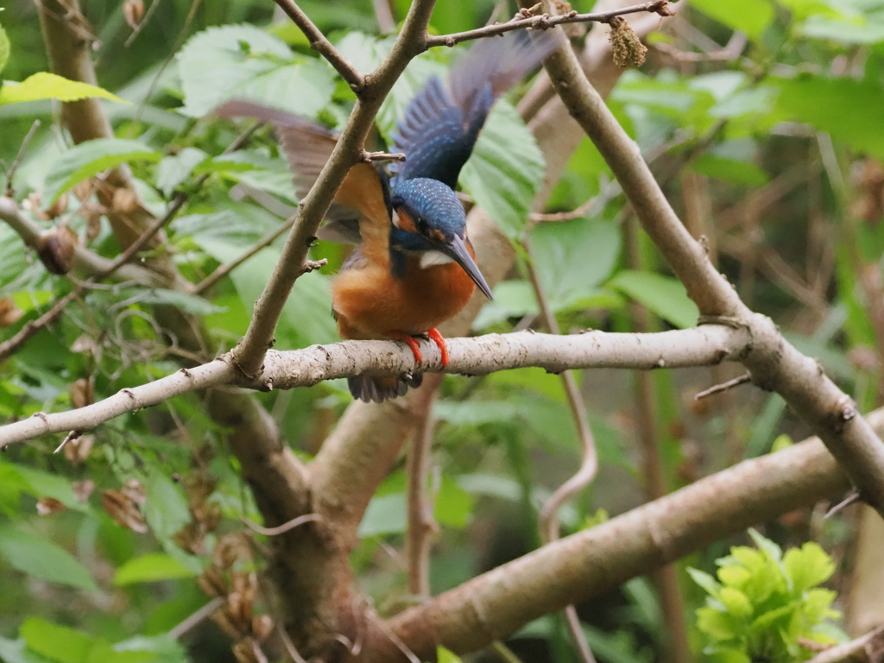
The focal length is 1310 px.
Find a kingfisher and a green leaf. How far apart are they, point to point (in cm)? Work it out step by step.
Kingfisher: pixel (407, 206), depth ≈ 52.2 cm
Green leaf: pixel (250, 72), depth ≈ 53.4 cm
Offset in the image plane ≈ 8.5 cm
Depth offset = 53.4 − 52.2 = 1.2 cm
Distance = √(offset in the image plane² + depth offset²) = √(8.5² + 1.2²) = 8.6 cm
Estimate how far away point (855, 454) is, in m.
0.547
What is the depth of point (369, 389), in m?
0.548
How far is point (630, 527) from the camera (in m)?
0.627
